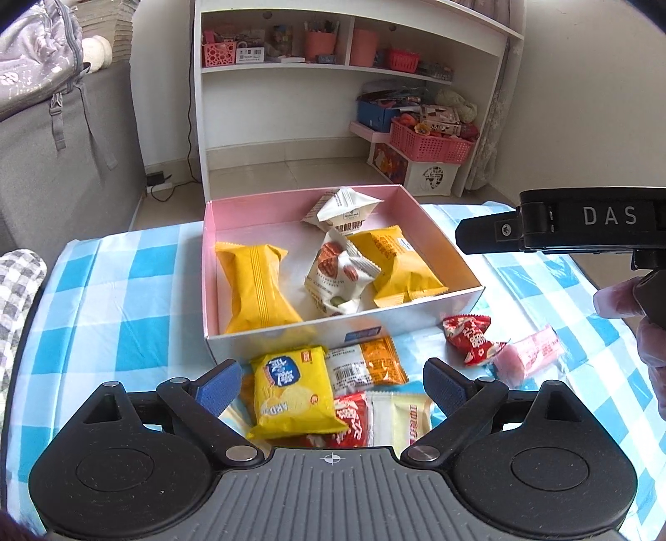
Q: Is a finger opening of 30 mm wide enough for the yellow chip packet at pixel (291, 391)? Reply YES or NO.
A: NO.
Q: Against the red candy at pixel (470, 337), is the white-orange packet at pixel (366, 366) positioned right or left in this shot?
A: left
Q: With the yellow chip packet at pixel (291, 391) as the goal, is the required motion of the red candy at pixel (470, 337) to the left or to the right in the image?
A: left
